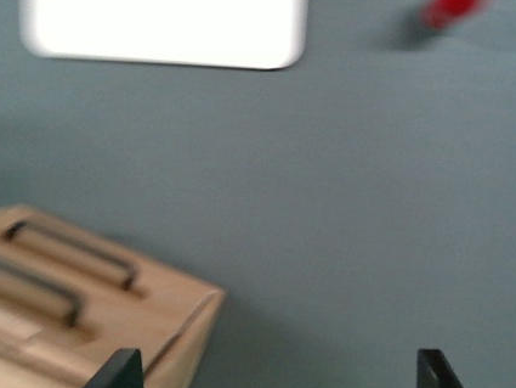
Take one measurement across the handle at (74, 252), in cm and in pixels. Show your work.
True size ≈ 17.7 cm
Opposite edges: (11, 226), (135, 278)
Size in pixels = sqrt((135 - 11)^2 + (278 - 226)^2) = 134 px
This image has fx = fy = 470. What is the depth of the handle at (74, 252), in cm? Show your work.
Depth = focal length * true size / size in pixels = 470 * 17.7 / 134 = 62.1 cm
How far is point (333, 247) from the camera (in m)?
0.692
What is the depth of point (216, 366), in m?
0.723
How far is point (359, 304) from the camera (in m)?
0.702
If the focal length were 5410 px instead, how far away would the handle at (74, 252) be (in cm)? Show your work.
Depth = focal length * true size / size in pixels = 5410 * 17.7 / 134 = 714.6 cm
